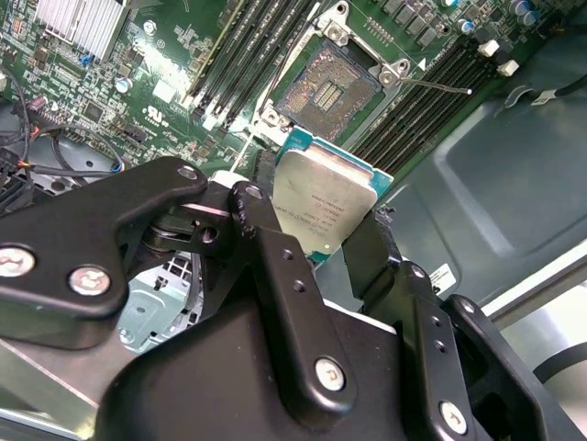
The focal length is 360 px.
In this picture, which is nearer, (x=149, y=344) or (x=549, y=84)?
(x=549, y=84)

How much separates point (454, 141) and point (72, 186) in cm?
29.6

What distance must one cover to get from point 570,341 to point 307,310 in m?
0.333

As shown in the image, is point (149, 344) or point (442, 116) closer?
point (442, 116)

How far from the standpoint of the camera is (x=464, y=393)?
2.91 inches

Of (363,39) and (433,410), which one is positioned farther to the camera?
(363,39)

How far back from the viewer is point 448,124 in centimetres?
26.8

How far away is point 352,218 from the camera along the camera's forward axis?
0.149 metres

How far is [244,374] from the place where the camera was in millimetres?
63

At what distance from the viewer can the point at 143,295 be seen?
10.21 inches

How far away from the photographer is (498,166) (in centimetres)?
22.0

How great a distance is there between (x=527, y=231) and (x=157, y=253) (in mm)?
174

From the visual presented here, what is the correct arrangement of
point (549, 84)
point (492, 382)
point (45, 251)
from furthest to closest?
point (549, 84) → point (492, 382) → point (45, 251)

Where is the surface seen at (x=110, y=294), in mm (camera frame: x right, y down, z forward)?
(-31, 13, 62)

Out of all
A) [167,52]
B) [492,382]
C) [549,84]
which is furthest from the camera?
[167,52]

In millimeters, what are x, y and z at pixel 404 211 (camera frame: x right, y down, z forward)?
(84, -5, 273)

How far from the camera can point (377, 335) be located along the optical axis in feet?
0.288

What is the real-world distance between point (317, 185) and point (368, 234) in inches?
1.08

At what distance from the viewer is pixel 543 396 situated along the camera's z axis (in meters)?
0.087

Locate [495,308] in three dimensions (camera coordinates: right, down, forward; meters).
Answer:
(0.092, 0.040, 0.162)

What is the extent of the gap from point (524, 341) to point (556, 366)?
0.032 m

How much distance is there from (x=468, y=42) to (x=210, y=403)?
0.863ft

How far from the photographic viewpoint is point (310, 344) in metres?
0.066
